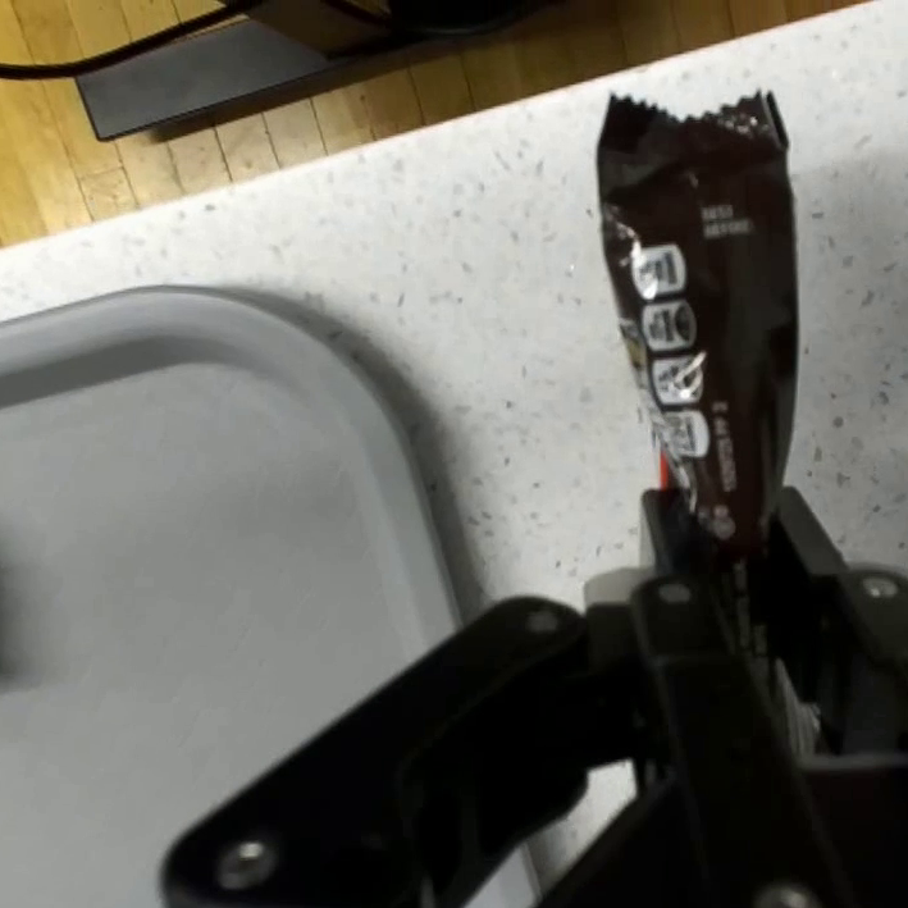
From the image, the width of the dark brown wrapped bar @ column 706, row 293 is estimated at 2.3 centimeters.
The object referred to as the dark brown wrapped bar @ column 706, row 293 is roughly 7.2 centimeters long.
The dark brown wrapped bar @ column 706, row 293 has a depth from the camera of 13.2 centimeters.
